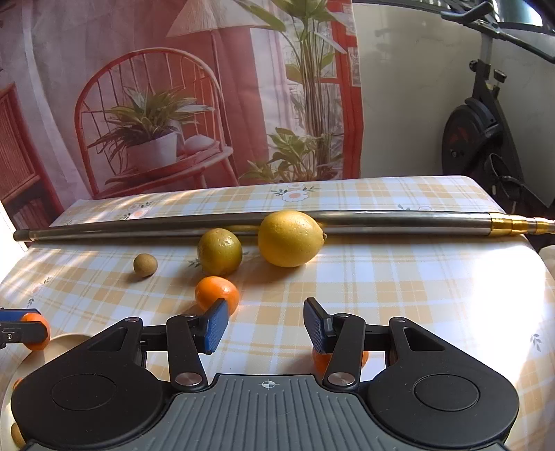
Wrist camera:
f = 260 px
Roughly how far is the worktop seen at (398, 277) from the spot at pixel (56, 329) in the actual scene? Round it. Don't use digits.
thirty-nine centimetres
How do the spot at pixel (247, 98) and the worktop seen at (398, 277) compare, which is closer to the camera?
the worktop seen at (398, 277)
Give the depth of the spot at pixel (421, 190) relative to the camera. Round it. Don't use digits.
thirty-four centimetres
Give the depth of the spot at pixel (377, 92) relative to the camera. Round it. Don't use digits.
ninety-nine centimetres
What depth does the camera see the spot at pixel (56, 329) at? Round it. Don't use digits.
twenty-three centimetres
What depth would a depth sensor at the camera report for the spot at pixel (284, 313)? Round it. Don't use digits.
twenty-two centimetres
